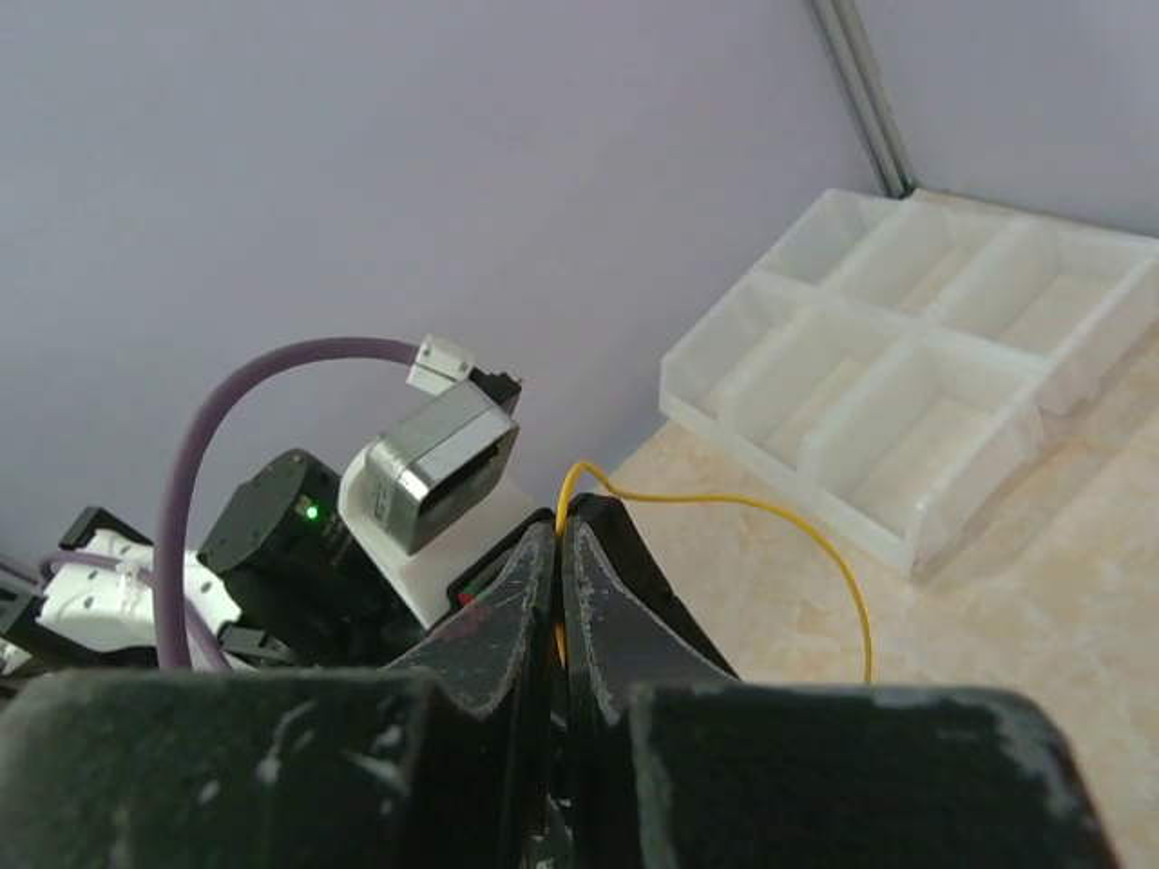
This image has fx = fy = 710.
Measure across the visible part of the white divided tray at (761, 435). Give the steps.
True size: about 33.0 cm
Edge pixels: (777, 486), (1037, 216)
Apparent size = sqrt((1037 - 777)^2 + (486 - 216)^2) = 375 px
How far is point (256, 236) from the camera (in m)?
0.646
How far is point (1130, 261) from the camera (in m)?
0.593
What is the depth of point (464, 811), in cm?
3.9
